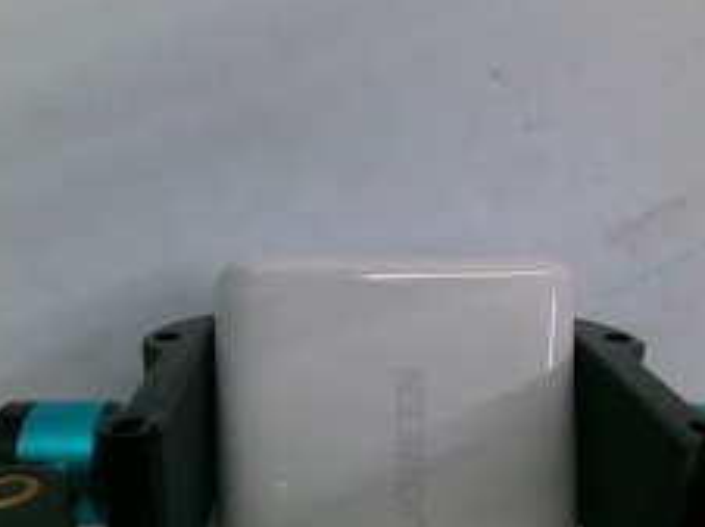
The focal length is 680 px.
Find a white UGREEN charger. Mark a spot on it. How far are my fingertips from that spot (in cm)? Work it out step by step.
Where the fingertips would meet: at (382, 406), depth ≈ 11.4 cm
White UGREEN charger: at (400, 512), depth ≈ 8.3 cm
Forward = object depth − fingertip depth = 8.3 − 11.4 = -3.1 cm
Right of the fingertips ≈ 0.0 cm
Down from the fingertips ≈ 1.1 cm
Total distance = √(forward² + right² + down²) = √((-3.1)² + 0.0² + 1.1²) = 3.3 cm
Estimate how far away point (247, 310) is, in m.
0.083
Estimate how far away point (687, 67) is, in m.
0.118
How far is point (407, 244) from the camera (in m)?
0.112
